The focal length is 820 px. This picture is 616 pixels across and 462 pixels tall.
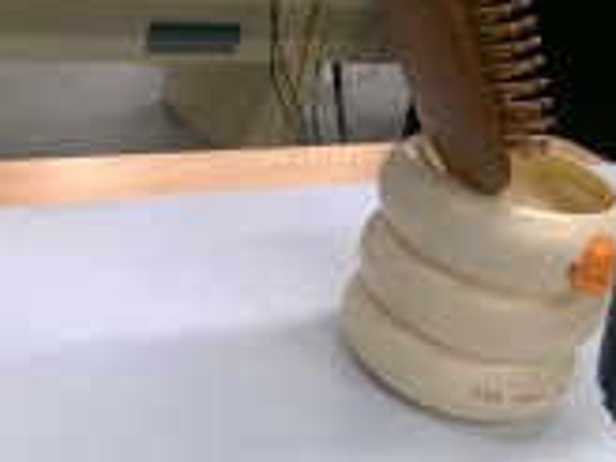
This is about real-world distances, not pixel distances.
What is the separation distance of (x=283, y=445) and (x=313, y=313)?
0.319 feet

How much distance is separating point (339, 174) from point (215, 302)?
239 mm

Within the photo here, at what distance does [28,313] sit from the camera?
1.138 feet

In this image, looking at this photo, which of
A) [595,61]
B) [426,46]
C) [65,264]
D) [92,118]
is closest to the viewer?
[426,46]

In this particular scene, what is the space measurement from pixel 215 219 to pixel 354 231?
85 mm

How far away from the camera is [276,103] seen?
1.835 m

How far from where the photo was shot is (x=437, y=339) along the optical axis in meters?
0.347

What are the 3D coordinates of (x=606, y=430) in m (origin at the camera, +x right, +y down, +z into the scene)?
(0.124, 0.085, 0.388)

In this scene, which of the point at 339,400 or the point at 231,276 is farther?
the point at 231,276

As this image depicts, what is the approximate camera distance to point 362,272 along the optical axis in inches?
14.57

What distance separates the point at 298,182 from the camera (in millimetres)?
579

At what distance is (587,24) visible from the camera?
1.632m

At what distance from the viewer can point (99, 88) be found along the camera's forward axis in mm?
2262

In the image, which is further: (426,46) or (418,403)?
(418,403)

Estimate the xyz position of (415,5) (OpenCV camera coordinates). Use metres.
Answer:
(0.035, -0.076, 0.285)

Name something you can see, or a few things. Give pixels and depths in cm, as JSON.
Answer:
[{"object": "cup", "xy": [478, 309], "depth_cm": 33.4}, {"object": "hairbrush", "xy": [441, 16], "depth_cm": 27.8}]

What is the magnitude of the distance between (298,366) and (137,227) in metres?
0.129

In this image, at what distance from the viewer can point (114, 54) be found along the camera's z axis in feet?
5.124
